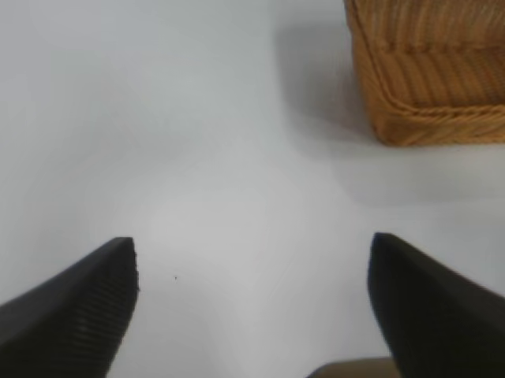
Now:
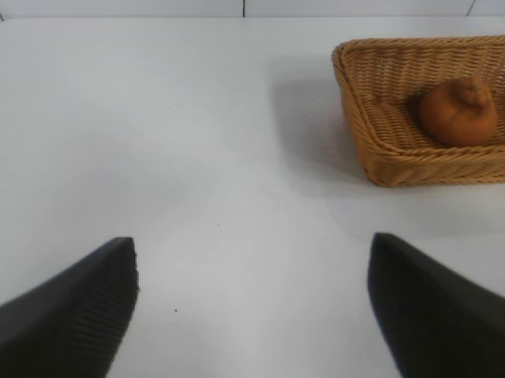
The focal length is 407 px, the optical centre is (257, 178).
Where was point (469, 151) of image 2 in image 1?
[490, 110]
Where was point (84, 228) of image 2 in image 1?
[76, 190]
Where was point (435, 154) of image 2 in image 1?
[452, 114]
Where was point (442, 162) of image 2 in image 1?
[459, 123]
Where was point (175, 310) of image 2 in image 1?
[175, 278]
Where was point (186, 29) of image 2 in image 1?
out of view
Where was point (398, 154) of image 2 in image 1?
[412, 114]
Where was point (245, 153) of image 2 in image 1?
[245, 108]
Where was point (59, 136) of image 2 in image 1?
[46, 89]
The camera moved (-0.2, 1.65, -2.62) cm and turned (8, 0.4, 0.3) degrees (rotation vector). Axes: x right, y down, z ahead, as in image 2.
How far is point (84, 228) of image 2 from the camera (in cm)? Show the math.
In image 1: (76, 190)
Lens distortion: small
With the camera's turn undone = (76, 190) rotated by (-8, -0.4, -0.3) degrees = (70, 249)
Parallax in y = 249 - 228 = 21 px
Pixels from centre = 249 - 178 = 71 px
Depth = (focal length * move down - pixels from centre * move ahead) / parallax = (407 * 1.65 - 71 * (-2.62)) / 21 = (671.55 - (-186.02)) / 21 = 857.57 / 21 = 40.8 cm
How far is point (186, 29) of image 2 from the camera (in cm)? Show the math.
In image 1: out of view, so can't triangulate
Depth by eye ~ 65.3 cm
